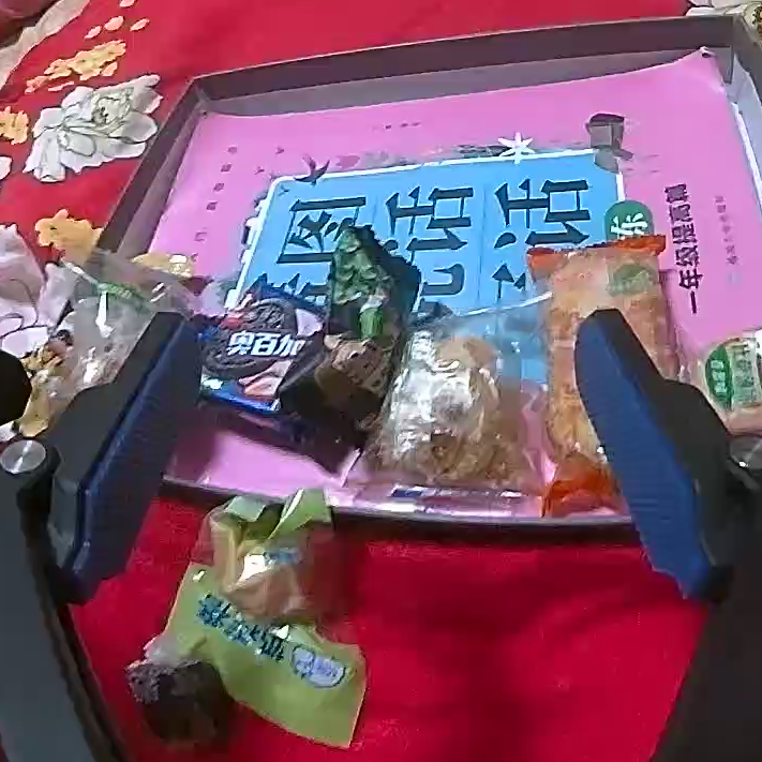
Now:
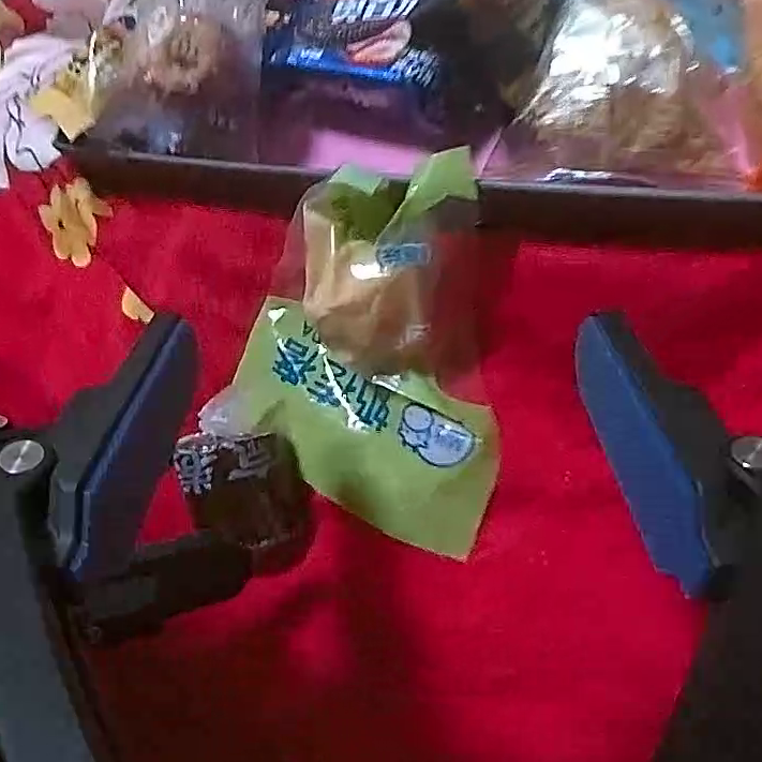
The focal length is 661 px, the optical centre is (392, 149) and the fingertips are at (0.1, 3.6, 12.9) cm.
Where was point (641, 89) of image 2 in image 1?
[455, 437]
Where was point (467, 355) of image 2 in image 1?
[338, 611]
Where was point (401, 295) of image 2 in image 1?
[283, 580]
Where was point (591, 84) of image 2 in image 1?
[417, 430]
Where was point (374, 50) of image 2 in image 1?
[260, 385]
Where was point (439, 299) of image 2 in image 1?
[313, 580]
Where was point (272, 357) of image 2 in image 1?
[196, 607]
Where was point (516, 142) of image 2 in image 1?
[368, 461]
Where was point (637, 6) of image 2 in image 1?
[463, 356]
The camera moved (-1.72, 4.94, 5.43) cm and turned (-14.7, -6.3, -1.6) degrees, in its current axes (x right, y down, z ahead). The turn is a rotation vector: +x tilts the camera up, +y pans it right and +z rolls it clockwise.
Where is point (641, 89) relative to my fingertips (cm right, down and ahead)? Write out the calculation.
Same point in image 1: (455, 437)
Lens distortion: too large to triangulate
Depth by eye ≈ 13.7 cm
Right of the camera ≈ 5.5 cm
Down from the camera ≈ -1.3 cm
From the fingertips = (right, down, depth) − fingertips = (5.5, -1.3, 13.7) − (0.1, 3.6, 12.9) = (5.4, -4.9, 0.8) cm
Would closing now pinch that exact spot? no
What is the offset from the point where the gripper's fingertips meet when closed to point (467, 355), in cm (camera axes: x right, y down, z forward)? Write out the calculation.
Same point in image 1: (338, 611)
Lens distortion: too large to triangulate
Depth by eye ≈ 14.6 cm
Right of the camera ≈ 1.7 cm
Down from the camera ≈ 4.7 cm
From the fingertips = (right, down, depth) − fingertips = (1.7, 4.7, 14.6) − (0.1, 3.6, 12.9) = (1.6, 1.1, 1.7) cm
Would closing now pinch that exact spot? maybe
